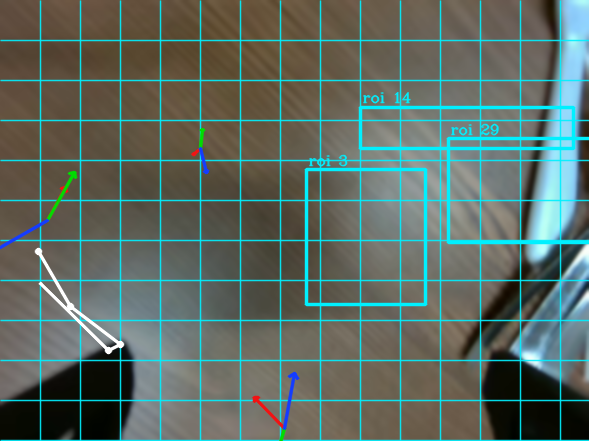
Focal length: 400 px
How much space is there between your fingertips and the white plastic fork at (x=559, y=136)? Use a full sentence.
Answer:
The white plastic fork at (x=559, y=136) sits 15.9 centimetres from the gripper's fingertips.
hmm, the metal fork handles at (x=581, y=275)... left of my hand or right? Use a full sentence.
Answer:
Compared with the jaws, the metal fork handles at (x=581, y=275) are off to the right.
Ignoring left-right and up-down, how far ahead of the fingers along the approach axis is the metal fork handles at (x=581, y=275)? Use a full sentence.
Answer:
Moving straight along its axis, the tool tip reaches the level of the metal fork handles at (x=581, y=275) after 9.2 centimetres.
